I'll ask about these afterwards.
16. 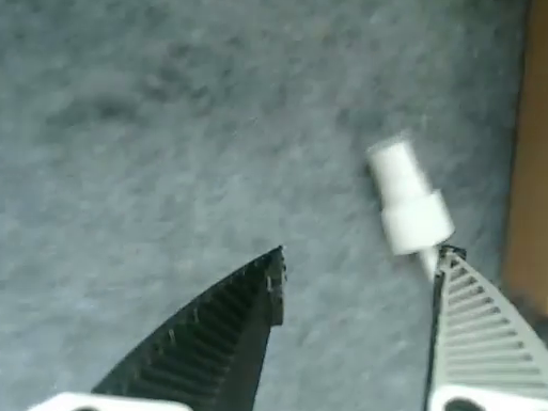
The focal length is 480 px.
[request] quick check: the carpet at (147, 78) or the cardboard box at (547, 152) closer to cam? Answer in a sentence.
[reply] Comparing the carpet at (147, 78) and the cardboard box at (547, 152), the smaller distance from the camera belongs to the cardboard box.
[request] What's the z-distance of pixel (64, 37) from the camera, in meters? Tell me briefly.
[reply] Pixel (64, 37) is at a depth of 0.194m.
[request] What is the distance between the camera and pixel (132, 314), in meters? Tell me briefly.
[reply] The distance between the lens and pixel (132, 314) is 0.202m.
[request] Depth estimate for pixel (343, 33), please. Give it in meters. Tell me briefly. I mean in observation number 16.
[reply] The camera sees pixel (343, 33) at a depth of 0.185m.
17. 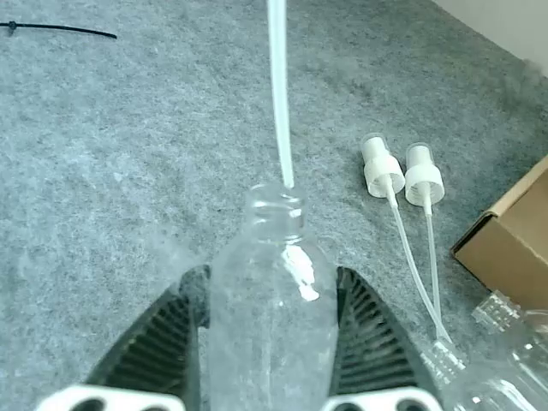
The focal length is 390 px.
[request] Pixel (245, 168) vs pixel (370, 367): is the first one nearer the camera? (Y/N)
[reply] N.
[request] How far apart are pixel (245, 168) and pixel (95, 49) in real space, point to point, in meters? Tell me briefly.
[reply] The estimated distance from pixel (95, 49) to pixel (245, 168) is 0.160m.
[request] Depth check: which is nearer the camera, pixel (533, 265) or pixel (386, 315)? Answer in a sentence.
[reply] Between pixel (533, 265) and pixel (386, 315), the one that comes first in depth is pixel (386, 315).
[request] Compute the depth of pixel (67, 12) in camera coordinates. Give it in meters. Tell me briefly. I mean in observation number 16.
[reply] The z-distance from the camera to pixel (67, 12) is 0.193m.
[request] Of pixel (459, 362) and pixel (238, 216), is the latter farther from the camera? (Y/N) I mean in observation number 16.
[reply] Y.
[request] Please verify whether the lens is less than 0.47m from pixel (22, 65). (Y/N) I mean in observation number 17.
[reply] Y.
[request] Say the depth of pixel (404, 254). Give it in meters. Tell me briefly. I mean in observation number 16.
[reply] The camera sees pixel (404, 254) at a depth of 0.191m.
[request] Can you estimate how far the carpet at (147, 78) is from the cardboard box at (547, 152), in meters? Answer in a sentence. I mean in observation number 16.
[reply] The straight-line distance between the cardboard box at (547, 152) and the carpet at (147, 78) is 0.149m.
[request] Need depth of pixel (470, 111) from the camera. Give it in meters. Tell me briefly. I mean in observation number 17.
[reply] Measured from the camera, pixel (470, 111) is 0.318m away.
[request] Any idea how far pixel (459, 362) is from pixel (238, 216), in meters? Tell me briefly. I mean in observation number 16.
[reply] The estimated distance from pixel (238, 216) to pixel (459, 362) is 0.120m.
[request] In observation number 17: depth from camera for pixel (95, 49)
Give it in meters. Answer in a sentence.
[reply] Seen from the camera, pixel (95, 49) lies at a depth of 0.293m.
